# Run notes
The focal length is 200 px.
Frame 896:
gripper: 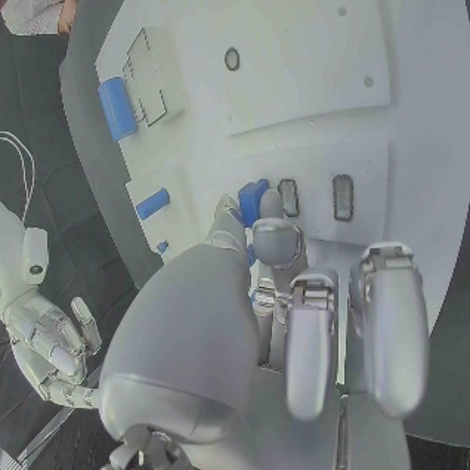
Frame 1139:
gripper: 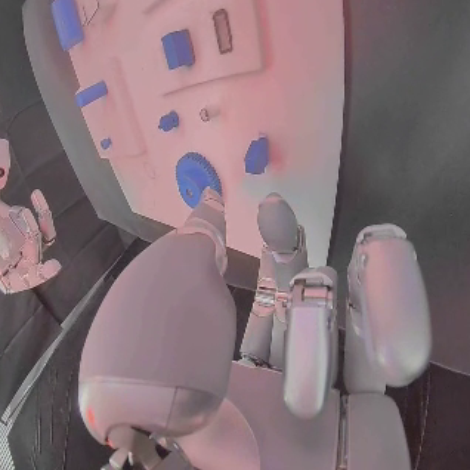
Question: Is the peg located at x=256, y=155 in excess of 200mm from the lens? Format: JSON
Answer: {"result": false}

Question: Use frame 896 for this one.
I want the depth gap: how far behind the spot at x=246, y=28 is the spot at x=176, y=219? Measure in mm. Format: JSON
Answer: {"result_mm": 133}

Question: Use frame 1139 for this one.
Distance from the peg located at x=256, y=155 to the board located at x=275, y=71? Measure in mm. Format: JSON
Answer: {"result_mm": 51}

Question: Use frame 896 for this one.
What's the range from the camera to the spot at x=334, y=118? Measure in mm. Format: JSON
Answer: {"result_mm": 100}

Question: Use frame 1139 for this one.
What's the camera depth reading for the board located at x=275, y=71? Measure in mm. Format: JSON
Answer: {"result_mm": 119}

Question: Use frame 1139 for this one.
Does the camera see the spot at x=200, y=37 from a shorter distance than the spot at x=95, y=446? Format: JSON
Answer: {"result": true}

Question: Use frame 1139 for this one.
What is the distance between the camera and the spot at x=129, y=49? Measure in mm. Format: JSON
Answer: {"result_mm": 164}

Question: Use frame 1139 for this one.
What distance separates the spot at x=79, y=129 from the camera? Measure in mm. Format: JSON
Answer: {"result_mm": 349}

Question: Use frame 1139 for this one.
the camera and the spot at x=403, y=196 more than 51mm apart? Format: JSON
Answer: {"result": true}

